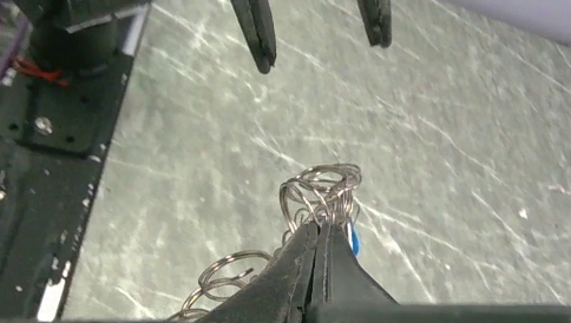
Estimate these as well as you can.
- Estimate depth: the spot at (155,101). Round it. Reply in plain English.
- 0.48 m, roughly.
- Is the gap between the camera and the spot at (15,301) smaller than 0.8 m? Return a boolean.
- True
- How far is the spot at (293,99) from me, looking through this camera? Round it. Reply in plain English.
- It's 0.53 m away.
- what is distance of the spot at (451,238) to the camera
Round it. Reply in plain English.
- Close to 0.50 m.
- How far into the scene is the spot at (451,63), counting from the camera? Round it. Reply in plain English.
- Roughly 0.65 m from the viewpoint.
